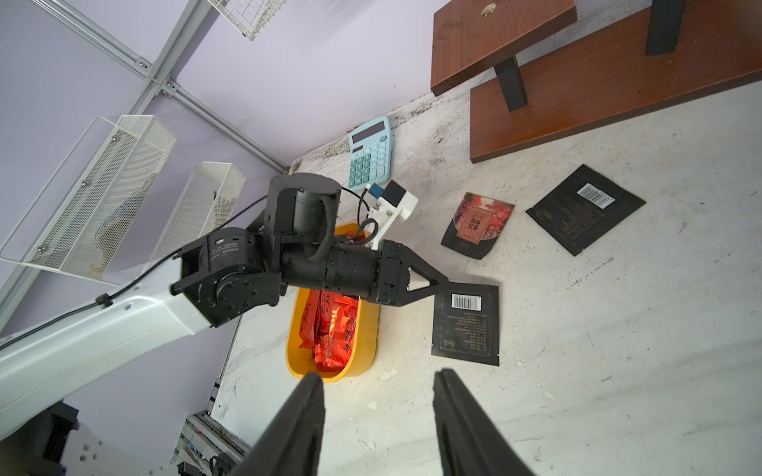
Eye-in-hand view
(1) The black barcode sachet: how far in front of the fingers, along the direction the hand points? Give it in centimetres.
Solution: 20.4 centimeters
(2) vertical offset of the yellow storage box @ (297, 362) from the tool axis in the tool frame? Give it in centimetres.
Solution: Down 29.7 centimeters
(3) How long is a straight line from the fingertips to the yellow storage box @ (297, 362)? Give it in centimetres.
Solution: 41.0 centimeters
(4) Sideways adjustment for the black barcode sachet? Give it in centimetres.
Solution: Right 11.7 centimeters
